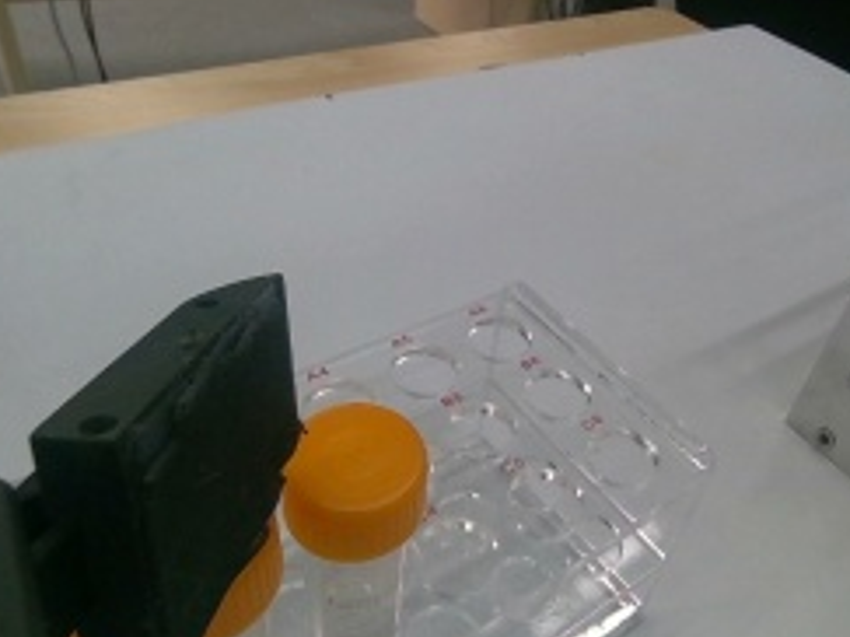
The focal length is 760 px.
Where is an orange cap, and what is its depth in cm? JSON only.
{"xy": [358, 463], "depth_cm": 9.4}
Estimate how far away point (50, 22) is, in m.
1.40
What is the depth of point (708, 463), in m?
0.18
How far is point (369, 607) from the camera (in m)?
0.12
